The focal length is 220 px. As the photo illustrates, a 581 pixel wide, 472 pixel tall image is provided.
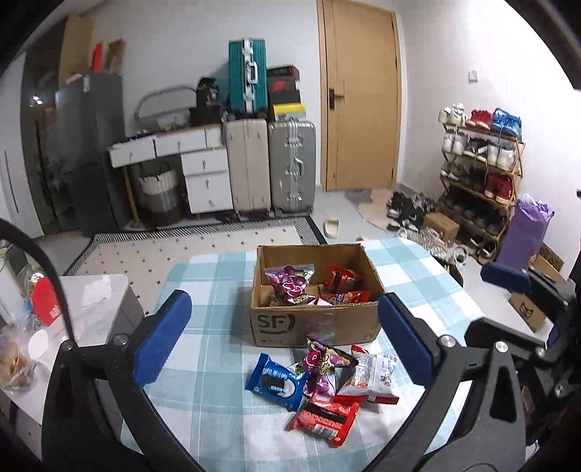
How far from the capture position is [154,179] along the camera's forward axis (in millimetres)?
1465

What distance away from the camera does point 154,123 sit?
1661 mm

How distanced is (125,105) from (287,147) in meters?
1.693

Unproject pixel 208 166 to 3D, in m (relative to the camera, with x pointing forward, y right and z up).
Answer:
(1.548, -0.564, 0.454)

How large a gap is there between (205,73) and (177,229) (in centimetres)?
141.2

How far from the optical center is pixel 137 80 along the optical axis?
144.3 centimetres

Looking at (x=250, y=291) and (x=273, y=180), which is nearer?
(x=250, y=291)

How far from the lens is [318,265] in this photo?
42.6 cm

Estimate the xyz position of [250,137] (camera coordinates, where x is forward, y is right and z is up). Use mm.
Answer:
(1509, -248, 652)

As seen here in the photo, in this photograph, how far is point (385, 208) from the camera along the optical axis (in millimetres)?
1946

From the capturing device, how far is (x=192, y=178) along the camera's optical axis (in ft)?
5.133

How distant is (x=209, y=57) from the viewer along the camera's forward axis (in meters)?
1.500

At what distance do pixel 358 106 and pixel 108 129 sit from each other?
2379 millimetres

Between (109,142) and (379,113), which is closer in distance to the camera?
(109,142)

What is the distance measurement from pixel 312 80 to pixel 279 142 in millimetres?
859

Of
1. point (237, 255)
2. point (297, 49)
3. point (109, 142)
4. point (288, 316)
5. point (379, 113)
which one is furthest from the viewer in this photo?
point (379, 113)

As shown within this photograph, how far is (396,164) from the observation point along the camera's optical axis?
231.7cm

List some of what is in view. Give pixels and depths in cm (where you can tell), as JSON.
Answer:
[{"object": "checked tablecloth", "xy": [203, 290], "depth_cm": 45.2}, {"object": "red wrapper", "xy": [325, 419]}, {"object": "blue cookie packet", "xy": [276, 381], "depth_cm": 24.4}, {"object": "white-and-red packet", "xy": [375, 376], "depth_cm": 23.5}, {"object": "cardboard box", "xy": [315, 319], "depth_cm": 29.2}, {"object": "purple candy bag", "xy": [325, 365], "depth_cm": 25.4}]
